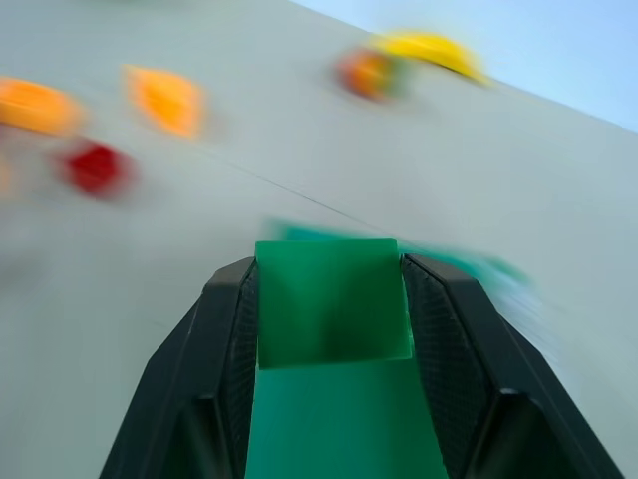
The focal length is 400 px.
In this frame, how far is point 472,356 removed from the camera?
0.062m

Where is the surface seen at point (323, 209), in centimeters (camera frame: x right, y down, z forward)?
(0.7, -2.2, 29.5)

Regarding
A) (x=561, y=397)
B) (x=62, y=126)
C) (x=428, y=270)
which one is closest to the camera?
(x=561, y=397)

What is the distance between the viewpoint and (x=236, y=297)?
0.072 metres

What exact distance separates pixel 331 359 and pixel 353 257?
1.01 inches

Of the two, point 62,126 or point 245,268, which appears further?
point 62,126

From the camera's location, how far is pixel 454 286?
75 mm

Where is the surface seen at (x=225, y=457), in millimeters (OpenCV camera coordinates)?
(-14, 36, 64)

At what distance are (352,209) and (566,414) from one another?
0.247 metres

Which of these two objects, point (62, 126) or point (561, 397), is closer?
point (561, 397)

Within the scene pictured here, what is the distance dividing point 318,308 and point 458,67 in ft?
1.830

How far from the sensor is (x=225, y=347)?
0.207ft

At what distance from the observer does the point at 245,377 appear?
7.3cm

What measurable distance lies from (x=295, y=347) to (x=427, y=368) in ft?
0.100

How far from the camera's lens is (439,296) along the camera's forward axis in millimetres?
75

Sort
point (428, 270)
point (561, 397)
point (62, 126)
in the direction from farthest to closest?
point (62, 126) → point (428, 270) → point (561, 397)

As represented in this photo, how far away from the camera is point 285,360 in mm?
93

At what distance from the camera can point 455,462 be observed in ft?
0.228

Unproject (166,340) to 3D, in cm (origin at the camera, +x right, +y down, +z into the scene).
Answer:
(-2.5, 1.7, 6.6)

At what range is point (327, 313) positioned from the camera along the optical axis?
0.096 metres
